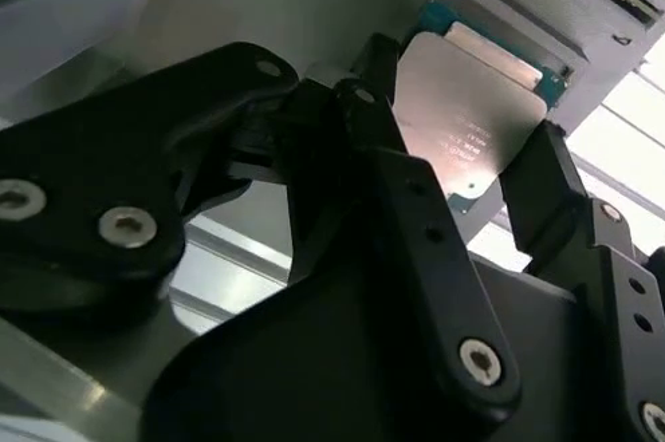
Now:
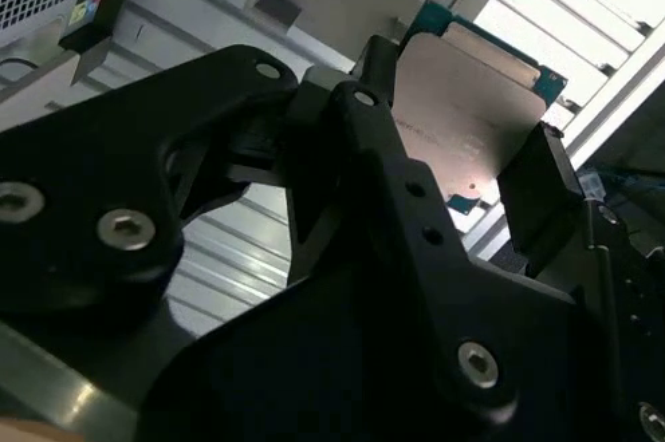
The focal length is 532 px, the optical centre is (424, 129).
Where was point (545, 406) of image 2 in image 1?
on the gripper
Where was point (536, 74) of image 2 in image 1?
moved
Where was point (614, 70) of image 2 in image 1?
out of view
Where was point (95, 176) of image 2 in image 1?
on the gripper
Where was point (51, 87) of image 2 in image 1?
out of view
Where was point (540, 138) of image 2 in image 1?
on the gripper
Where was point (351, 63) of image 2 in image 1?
[286, 253]
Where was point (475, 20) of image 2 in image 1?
hidden
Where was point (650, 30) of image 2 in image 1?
out of view
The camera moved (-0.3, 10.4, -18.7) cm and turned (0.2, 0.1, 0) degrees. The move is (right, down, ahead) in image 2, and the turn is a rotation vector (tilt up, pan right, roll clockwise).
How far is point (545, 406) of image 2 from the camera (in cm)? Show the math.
Match in image 1: it moves with the camera, so can't triangulate
Estimated depth ≈ 6.8 cm
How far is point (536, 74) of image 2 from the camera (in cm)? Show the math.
Match in image 1: it moved, so can't triangulate
Estimated depth ≈ 13.9 cm
